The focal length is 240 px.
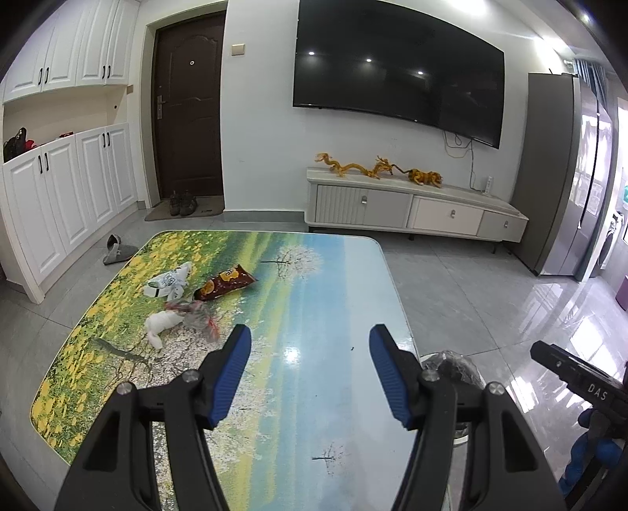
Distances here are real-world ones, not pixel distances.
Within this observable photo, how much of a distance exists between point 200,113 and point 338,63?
140.7cm

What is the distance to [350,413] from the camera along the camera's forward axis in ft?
0.76

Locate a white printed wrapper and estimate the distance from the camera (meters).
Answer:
(167, 281), 0.340 meters

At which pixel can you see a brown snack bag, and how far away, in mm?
[225,282], 375 mm

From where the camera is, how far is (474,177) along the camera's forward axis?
1.51m

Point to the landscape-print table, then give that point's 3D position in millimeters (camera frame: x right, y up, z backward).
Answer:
(306, 393), at (-5, -150, -254)

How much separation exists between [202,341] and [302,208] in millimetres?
1474

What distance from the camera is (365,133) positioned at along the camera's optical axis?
137.7 cm

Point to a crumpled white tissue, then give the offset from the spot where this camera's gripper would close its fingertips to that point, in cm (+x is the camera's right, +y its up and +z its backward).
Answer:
(160,324), offset (-21.6, -5.1, -16.0)

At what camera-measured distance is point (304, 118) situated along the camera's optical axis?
1330 millimetres

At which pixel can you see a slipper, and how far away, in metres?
(118,248), 1.227 metres

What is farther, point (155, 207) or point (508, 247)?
point (155, 207)

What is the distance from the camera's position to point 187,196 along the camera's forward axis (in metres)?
1.84

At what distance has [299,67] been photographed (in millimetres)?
1073

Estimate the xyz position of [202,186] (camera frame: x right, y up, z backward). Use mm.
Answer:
(-1085, 791, -2158)

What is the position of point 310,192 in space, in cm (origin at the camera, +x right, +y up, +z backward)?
(-0.3, 40.9, -131.3)

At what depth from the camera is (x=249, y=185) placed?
1.59 m

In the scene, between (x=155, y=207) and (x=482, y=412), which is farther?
(x=155, y=207)

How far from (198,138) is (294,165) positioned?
1175 mm

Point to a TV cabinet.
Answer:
(412, 212)

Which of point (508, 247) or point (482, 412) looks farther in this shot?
point (508, 247)

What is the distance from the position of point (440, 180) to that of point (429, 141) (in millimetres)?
293

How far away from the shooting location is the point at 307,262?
48.0 cm
